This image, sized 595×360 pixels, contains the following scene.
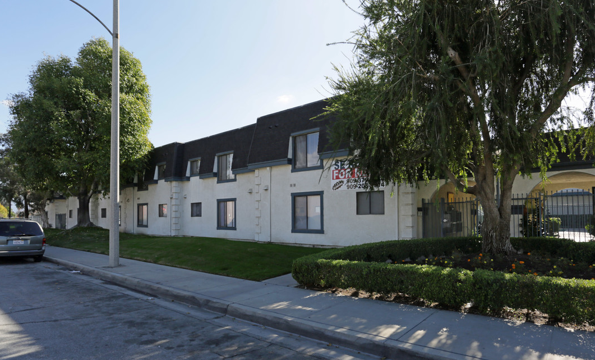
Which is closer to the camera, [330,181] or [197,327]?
[197,327]

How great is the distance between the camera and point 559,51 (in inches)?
295

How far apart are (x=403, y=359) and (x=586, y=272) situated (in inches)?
221

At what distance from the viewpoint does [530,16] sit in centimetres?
730

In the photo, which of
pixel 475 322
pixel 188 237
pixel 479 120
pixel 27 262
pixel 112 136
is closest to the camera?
pixel 475 322

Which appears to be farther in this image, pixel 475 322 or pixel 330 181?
pixel 330 181

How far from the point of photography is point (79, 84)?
25.0m

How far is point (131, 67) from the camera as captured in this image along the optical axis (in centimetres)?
2818

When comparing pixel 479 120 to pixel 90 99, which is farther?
pixel 90 99

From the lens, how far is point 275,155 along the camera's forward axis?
58.4 feet

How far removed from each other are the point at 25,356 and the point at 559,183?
30.2m

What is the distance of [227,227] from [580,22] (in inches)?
728

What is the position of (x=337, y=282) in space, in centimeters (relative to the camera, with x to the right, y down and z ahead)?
(88, 223, 781)

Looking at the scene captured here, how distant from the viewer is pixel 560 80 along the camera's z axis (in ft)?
26.0

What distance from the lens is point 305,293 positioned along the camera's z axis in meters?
7.89

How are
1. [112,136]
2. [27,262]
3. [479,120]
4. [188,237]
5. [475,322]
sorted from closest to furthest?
[475,322] → [479,120] → [112,136] → [27,262] → [188,237]

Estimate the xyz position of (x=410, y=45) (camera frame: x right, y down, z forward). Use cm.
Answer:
(254, -299, 802)

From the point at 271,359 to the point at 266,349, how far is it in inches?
16.3

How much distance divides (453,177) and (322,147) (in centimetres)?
727

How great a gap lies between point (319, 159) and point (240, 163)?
6.17m

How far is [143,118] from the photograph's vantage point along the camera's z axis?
2662 centimetres

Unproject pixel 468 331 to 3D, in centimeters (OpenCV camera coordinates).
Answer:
(251, 221, 516)

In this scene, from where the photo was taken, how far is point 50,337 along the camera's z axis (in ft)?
18.3
